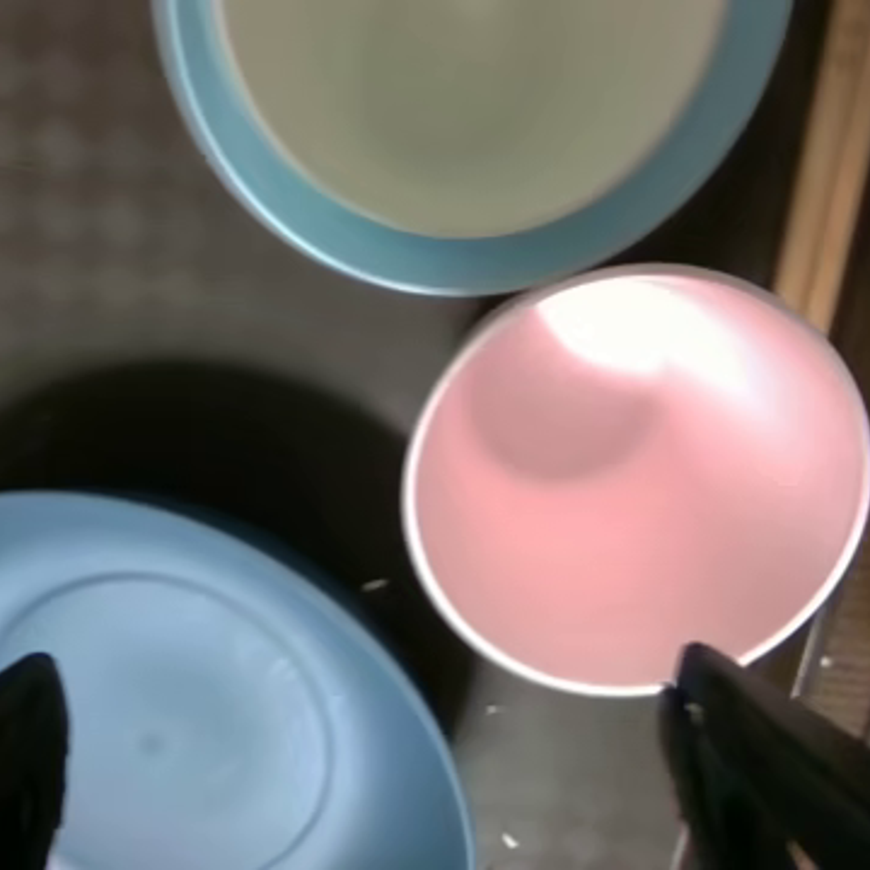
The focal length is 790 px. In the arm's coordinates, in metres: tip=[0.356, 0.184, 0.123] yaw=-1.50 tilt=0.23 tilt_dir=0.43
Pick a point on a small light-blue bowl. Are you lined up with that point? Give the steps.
Small light-blue bowl: pixel (438, 267)
Where the gripper would land: (392, 457)
Gap right in the picture ≈ 0.011 m
Gap up in the picture ≈ 0.053 m
Picture right, in the arm's axes = (cos(yaw), sin(yaw)) = (cos(-1.50), sin(-1.50)) = (0.071, -0.997)
Picture up, in the arm's axes = (-sin(yaw), cos(yaw)) = (0.997, 0.071)
Move = gap right × picture right + gap up × picture up = 0.011 × (0.071, -0.997) + 0.053 × (0.997, 0.071) = (0.054, -0.007) m
New position = tip + move = (0.356, 0.184) + (0.054, -0.007) = (0.410, 0.177) m
Length of the move = √(0.054² + (-0.007)²) = 0.054 m
Lined up (within 0.02 m)? 0.054 ≥ 0.02, so no
